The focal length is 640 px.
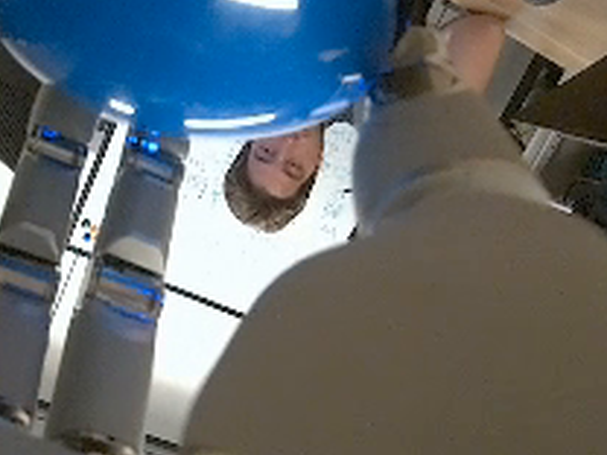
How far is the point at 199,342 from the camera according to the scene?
236.8cm

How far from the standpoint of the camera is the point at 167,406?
8.060ft

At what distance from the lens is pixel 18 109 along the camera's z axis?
69.0cm

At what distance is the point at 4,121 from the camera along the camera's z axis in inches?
27.43

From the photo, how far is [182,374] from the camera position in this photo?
2408mm

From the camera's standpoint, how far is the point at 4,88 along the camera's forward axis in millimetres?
703

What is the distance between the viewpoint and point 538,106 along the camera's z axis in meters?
1.11
